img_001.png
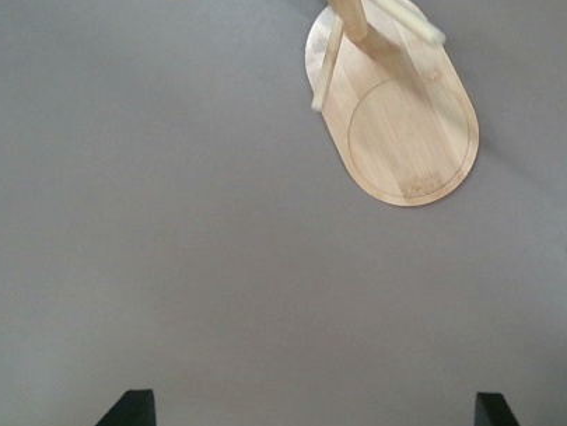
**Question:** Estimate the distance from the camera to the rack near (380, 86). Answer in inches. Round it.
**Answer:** About 21 in

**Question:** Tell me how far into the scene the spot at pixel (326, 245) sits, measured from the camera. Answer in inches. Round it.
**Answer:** About 22 in

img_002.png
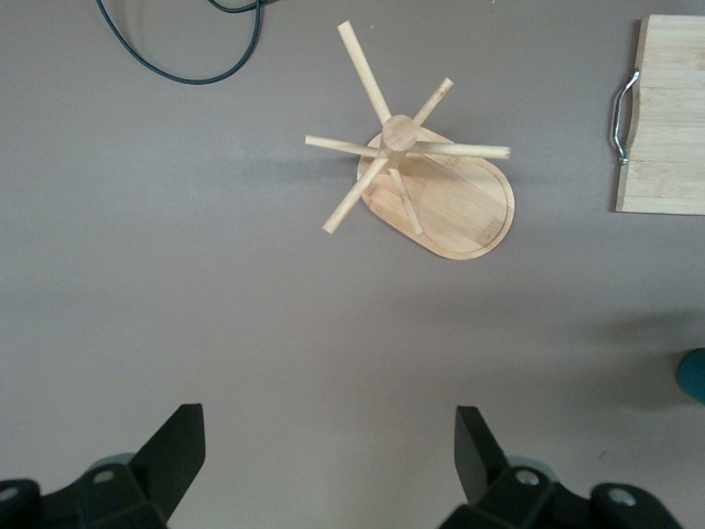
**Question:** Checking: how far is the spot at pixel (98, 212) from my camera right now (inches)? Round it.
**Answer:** About 23 in

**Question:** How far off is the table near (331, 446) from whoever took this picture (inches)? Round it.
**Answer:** About 25 in

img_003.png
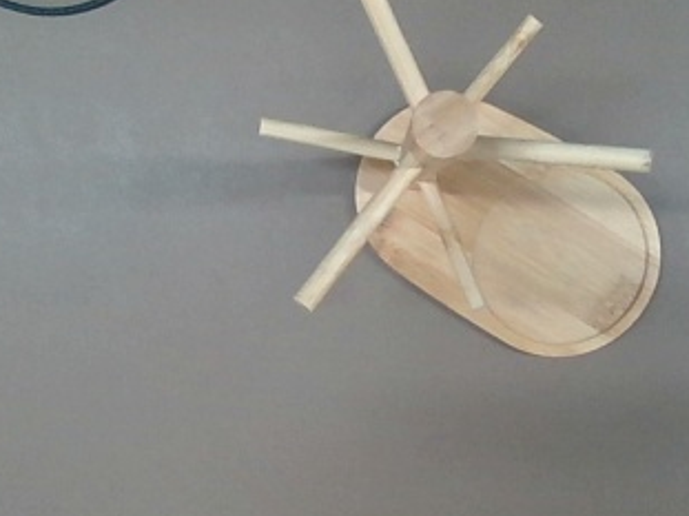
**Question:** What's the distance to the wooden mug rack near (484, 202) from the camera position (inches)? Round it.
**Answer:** About 23 in

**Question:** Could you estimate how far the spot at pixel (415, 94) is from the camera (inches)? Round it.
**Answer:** About 14 in

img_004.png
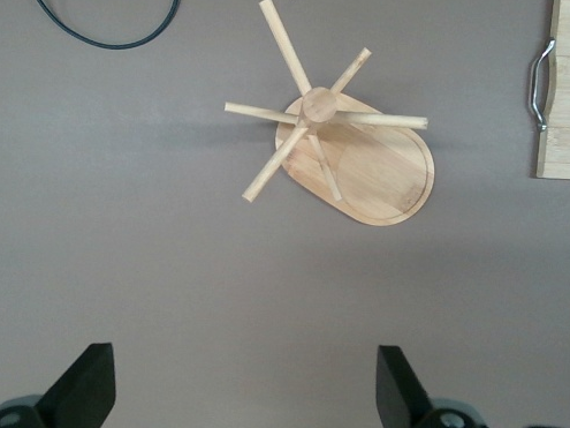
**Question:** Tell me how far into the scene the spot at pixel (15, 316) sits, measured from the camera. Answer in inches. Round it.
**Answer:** About 25 in

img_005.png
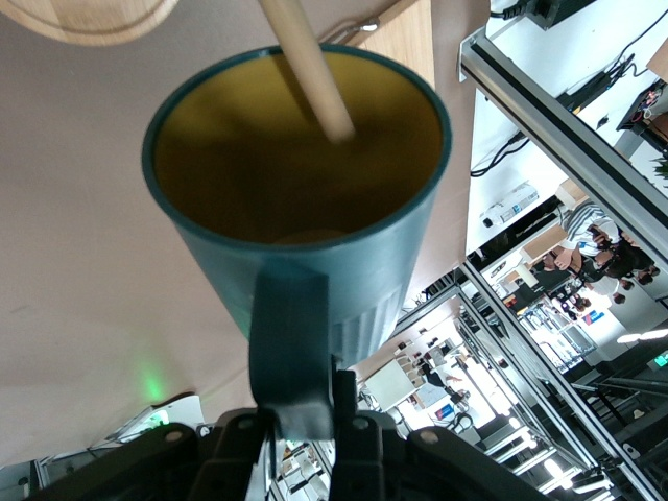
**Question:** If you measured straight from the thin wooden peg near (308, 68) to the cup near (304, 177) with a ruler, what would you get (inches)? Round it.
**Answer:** About 2 in

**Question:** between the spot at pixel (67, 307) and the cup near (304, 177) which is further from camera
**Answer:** The spot at pixel (67, 307)

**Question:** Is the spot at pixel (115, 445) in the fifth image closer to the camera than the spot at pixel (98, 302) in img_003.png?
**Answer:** No

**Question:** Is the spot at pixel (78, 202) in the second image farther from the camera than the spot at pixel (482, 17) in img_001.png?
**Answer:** Yes

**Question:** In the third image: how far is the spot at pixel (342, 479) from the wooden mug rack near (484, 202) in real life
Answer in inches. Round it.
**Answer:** About 9 in

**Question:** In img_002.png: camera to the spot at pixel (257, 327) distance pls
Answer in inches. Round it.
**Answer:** About 24 in

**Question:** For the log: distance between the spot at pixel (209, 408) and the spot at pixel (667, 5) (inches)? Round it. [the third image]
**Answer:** About 17 in

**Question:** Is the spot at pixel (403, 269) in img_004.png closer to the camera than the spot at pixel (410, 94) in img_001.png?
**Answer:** No

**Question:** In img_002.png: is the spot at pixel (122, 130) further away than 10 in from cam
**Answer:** Yes

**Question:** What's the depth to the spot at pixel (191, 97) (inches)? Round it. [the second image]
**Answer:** About 22 in

